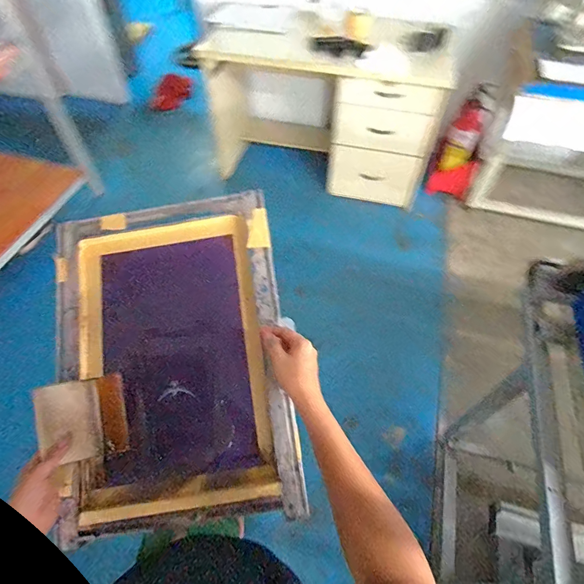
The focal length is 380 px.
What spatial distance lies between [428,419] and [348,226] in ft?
3.659

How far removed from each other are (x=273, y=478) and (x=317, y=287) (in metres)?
1.490

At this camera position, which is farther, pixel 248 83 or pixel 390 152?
pixel 248 83

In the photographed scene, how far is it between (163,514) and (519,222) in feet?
6.890

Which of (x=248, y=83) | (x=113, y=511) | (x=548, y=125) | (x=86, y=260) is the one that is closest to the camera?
(x=113, y=511)

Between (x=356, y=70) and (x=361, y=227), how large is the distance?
0.777 metres

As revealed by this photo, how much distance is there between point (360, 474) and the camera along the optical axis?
46.5 centimetres

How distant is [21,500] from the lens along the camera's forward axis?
49.8 centimetres

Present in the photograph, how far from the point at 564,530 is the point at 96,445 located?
0.826 metres

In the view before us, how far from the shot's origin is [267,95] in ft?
7.121

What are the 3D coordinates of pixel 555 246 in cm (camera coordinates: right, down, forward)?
(127.7, -22.0, 181.9)

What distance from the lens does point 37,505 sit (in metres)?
0.507

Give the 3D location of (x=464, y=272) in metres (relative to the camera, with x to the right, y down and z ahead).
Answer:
(0.846, -0.093, 1.838)

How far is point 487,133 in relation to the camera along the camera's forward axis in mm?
1893

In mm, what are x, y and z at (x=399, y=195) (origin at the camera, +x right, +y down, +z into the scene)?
(584, -524, 2032)

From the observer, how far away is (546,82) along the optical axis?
4.456ft

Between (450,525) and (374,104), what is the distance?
1.690 m

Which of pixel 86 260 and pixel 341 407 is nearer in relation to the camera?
pixel 86 260

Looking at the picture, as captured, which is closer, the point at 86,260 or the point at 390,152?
the point at 86,260

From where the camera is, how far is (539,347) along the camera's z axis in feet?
2.950

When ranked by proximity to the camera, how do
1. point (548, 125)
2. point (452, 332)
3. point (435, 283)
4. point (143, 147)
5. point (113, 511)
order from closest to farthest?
1. point (113, 511)
2. point (548, 125)
3. point (452, 332)
4. point (435, 283)
5. point (143, 147)

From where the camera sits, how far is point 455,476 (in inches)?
50.53

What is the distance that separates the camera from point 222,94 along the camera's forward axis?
214.0 centimetres
